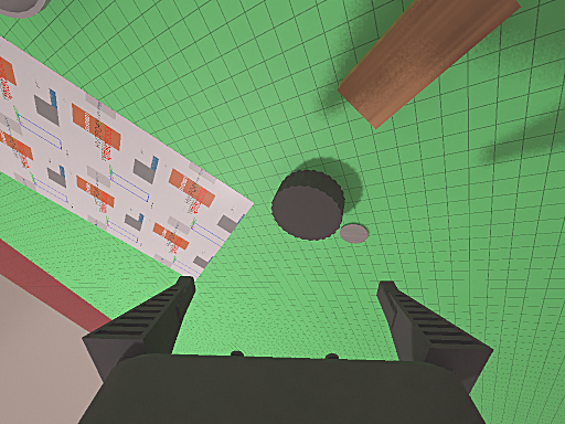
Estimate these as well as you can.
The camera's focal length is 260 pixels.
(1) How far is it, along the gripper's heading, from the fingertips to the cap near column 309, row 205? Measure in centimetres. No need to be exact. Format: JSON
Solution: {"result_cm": 7}
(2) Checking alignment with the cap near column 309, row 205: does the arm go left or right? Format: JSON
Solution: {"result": "right"}
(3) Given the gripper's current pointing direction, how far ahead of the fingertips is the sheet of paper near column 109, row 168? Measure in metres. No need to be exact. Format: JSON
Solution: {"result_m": 0.15}
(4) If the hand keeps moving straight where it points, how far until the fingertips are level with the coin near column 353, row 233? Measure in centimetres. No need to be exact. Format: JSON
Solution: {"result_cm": 9}
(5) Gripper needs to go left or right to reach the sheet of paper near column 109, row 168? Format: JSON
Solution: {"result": "left"}
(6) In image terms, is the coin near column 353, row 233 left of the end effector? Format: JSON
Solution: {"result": false}
